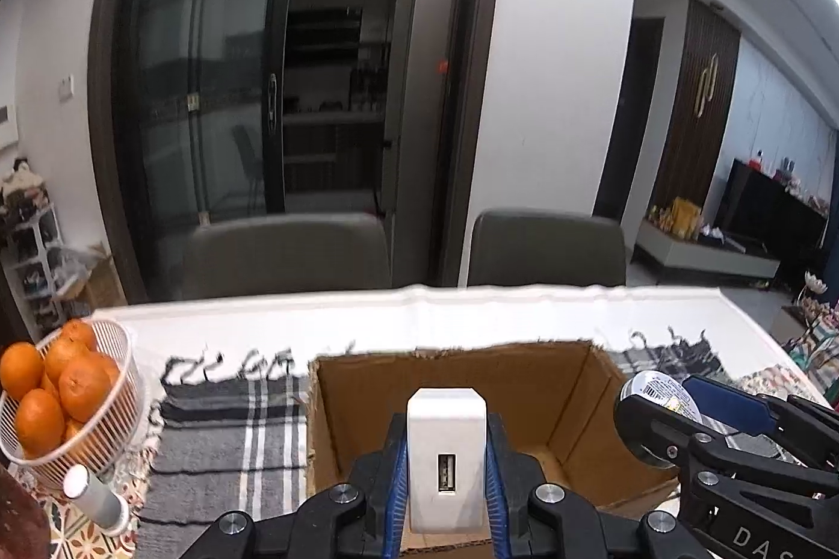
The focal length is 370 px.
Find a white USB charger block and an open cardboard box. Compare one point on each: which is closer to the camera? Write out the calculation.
White USB charger block: pixel (446, 458), depth ≈ 9.4 cm
Open cardboard box: pixel (569, 379), depth ≈ 32.0 cm
Depths: 9.4 < 32.0
Closer: white USB charger block
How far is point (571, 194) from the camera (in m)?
1.458
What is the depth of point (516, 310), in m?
0.601
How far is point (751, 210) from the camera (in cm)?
240.2
